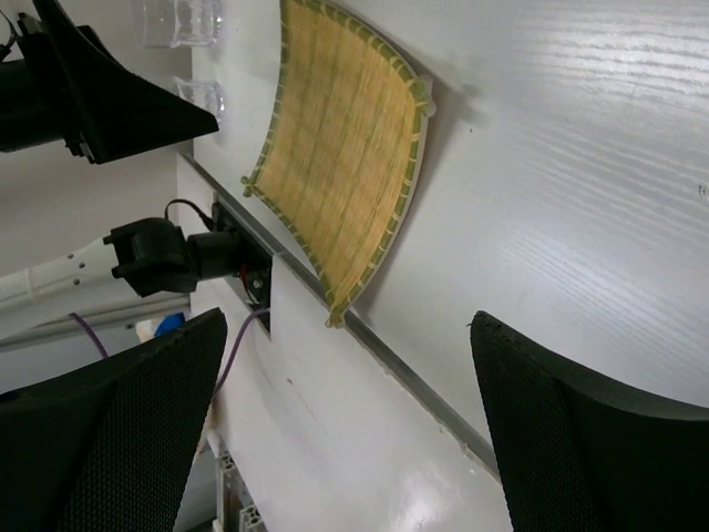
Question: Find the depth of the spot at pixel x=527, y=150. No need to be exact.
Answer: About 23 cm from the camera.

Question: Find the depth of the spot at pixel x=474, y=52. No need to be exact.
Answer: About 25 cm from the camera.

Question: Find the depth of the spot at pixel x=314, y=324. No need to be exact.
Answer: About 46 cm from the camera.

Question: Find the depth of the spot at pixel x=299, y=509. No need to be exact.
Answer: About 60 cm from the camera.

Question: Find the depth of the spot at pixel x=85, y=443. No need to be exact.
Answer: About 8 cm from the camera.

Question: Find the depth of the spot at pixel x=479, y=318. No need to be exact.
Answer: About 14 cm from the camera.

